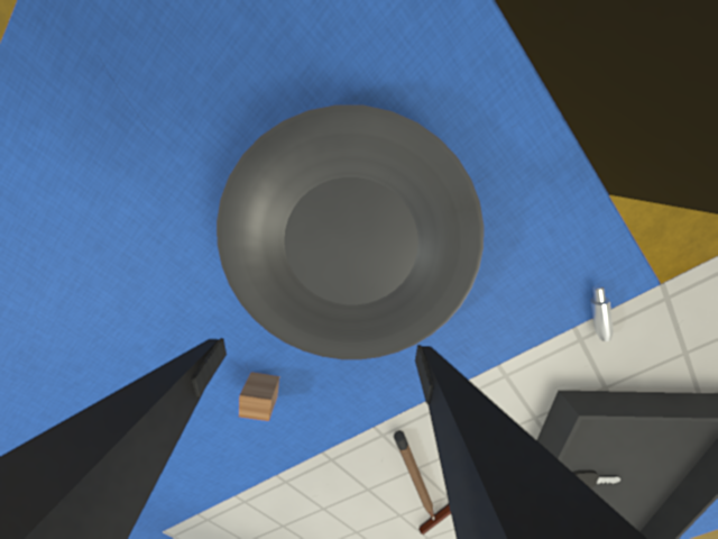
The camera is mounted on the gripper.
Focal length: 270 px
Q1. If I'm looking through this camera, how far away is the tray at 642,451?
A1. 23.9 cm

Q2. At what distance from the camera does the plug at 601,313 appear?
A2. 17.5 cm

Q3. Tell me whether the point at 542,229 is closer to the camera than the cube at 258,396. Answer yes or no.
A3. yes

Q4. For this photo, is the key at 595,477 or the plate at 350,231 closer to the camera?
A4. the plate

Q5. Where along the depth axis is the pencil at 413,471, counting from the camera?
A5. 24.2 cm

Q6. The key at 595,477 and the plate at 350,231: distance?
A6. 32.1 cm

